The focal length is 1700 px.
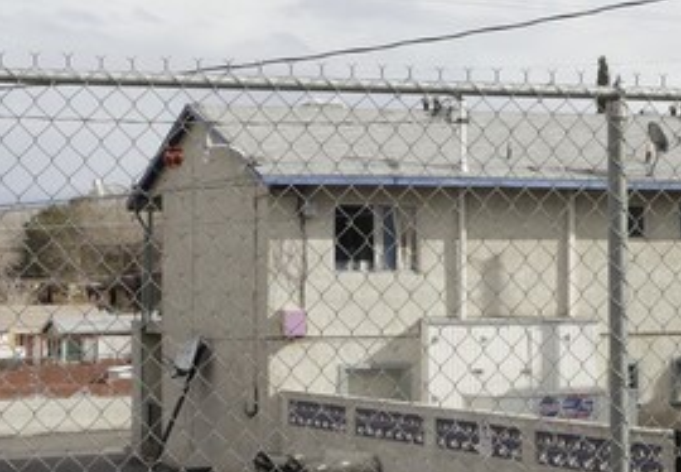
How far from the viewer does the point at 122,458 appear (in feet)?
107

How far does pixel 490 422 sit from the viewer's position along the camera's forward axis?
70.8ft

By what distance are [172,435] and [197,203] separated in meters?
4.57

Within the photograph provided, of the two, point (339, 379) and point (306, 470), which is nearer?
point (306, 470)

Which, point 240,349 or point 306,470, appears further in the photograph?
point 240,349

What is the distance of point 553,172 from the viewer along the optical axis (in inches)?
1015

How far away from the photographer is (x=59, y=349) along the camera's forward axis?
68.9ft

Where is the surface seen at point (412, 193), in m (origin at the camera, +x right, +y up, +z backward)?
(1.14, 0.68, -27.04)

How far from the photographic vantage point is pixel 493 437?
2161 centimetres

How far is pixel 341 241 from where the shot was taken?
91.0 feet

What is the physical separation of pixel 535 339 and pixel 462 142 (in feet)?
12.0

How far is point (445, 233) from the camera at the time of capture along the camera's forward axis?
28015 mm

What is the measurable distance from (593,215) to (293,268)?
523 cm

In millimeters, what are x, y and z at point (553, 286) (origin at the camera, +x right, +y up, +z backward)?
(3564, -844, -28238)

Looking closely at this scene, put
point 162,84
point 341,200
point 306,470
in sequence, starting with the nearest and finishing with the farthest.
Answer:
point 162,84 < point 306,470 < point 341,200

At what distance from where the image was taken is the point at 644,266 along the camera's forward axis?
27701 mm

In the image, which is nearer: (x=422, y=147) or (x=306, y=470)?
(x=306, y=470)

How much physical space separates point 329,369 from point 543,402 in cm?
384

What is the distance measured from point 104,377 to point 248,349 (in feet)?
10.6

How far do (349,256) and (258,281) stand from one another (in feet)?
5.09

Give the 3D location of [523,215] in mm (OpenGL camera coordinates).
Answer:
(3085, 344, -28555)

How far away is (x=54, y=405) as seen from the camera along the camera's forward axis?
36570 mm

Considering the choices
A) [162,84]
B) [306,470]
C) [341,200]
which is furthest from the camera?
[341,200]
